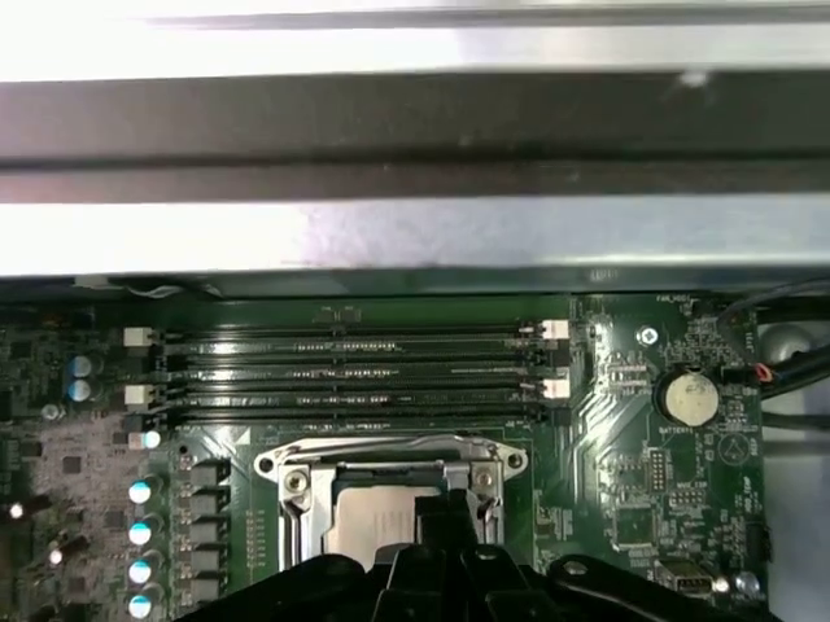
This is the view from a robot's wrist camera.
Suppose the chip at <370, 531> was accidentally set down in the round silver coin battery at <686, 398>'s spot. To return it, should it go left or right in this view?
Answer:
left
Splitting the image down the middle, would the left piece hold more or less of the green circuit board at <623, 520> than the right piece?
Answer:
less
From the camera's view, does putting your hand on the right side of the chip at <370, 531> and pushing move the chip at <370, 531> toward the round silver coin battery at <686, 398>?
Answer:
no
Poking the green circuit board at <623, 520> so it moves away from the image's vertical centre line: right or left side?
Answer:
left
